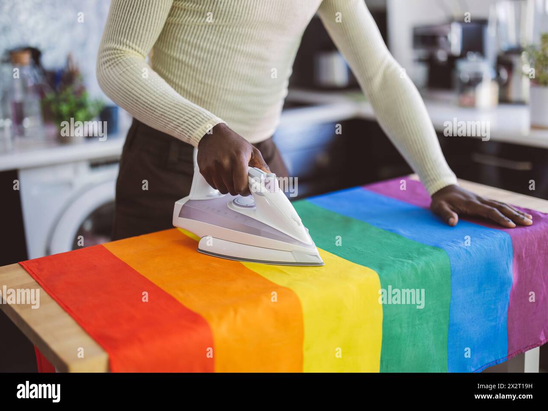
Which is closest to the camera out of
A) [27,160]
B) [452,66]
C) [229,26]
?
[229,26]

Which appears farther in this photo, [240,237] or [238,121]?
[238,121]

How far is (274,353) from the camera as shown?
0.87 m

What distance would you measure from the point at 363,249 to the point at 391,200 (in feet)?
1.05

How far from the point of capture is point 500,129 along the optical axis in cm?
215

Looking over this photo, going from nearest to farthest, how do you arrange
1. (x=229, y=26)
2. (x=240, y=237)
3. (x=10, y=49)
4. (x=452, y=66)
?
(x=240, y=237) → (x=229, y=26) → (x=10, y=49) → (x=452, y=66)

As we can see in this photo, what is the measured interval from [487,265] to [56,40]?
6.61 feet

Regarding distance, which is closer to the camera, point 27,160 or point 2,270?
point 2,270

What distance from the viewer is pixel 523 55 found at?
2216 millimetres

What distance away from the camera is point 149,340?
2.55 feet

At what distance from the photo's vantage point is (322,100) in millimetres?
2808

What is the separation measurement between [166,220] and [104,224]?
93cm

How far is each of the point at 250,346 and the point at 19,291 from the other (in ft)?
1.28

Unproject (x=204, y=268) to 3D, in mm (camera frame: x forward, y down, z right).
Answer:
(1001, 108, -118)

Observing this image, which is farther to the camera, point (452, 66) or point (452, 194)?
point (452, 66)

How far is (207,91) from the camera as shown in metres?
1.28

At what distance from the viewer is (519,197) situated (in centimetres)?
136

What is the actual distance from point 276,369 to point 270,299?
10cm

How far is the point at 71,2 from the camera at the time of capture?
2405 mm

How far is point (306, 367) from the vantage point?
897 mm

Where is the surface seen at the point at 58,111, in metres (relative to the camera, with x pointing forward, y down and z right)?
(2.11, -0.33, -0.77)

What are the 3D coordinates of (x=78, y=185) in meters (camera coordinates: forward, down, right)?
(2.06, -0.07, -0.68)

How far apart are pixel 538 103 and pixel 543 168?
0.27m
